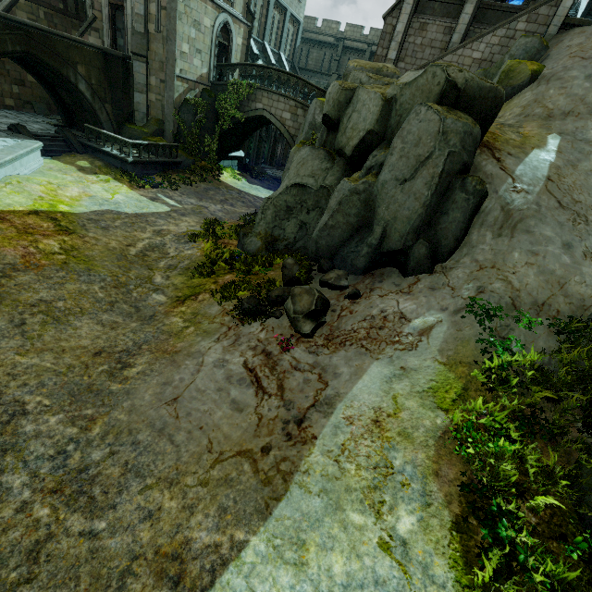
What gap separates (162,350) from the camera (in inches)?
281

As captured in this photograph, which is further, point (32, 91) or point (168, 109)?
point (32, 91)

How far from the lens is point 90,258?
9.70 metres

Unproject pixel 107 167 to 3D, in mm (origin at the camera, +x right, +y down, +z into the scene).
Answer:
(-10890, -7412, 17125)

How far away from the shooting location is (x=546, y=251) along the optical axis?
6820mm

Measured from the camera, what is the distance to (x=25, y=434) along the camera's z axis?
489 cm

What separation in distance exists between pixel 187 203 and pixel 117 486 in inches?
603

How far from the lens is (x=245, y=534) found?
13.4ft

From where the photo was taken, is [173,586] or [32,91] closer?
[173,586]

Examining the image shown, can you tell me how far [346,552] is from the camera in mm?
3924

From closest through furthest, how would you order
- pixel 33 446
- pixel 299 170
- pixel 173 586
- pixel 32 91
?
pixel 173 586
pixel 33 446
pixel 299 170
pixel 32 91

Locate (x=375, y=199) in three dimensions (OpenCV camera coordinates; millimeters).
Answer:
(2091, -2555, 7824)

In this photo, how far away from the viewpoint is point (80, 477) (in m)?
4.66

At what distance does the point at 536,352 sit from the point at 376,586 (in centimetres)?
465

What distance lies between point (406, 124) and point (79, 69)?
19.3m

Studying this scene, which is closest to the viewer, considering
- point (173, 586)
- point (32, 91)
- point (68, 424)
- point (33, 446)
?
point (173, 586)

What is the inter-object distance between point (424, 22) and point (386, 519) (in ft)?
80.0

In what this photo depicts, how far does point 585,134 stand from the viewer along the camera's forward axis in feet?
30.9

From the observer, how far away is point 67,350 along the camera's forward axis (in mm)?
6574

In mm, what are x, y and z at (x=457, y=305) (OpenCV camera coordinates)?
(3547, 213, 6504)

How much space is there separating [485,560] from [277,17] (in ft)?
130

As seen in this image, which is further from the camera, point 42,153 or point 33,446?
point 42,153

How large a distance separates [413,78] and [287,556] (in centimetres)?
1015
